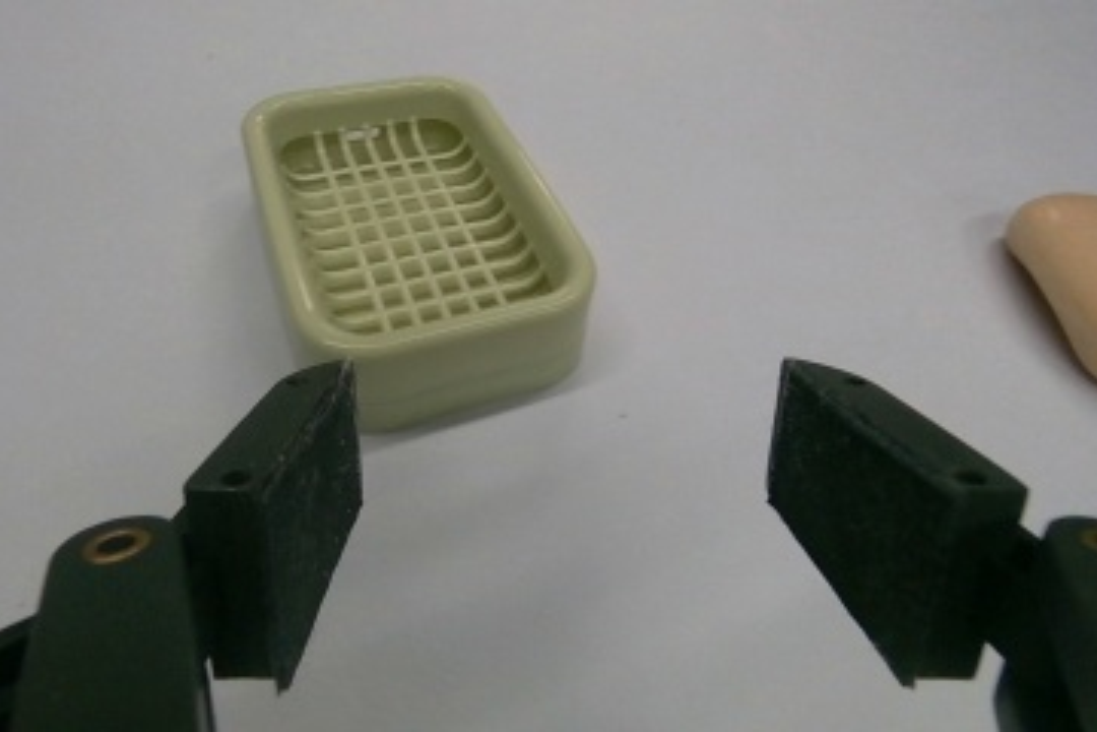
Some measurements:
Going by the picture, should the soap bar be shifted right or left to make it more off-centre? Right.
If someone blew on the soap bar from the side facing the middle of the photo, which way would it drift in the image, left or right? Right.
